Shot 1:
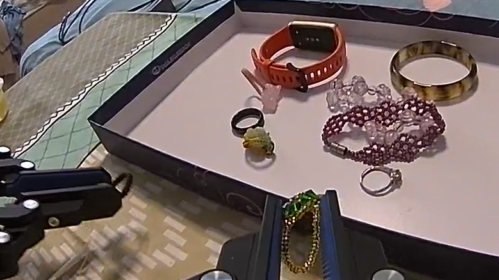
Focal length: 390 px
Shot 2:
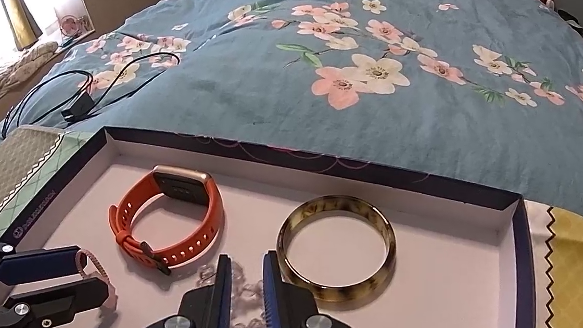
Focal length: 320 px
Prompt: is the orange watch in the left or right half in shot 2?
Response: Left

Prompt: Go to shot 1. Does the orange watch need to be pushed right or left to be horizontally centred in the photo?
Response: Left

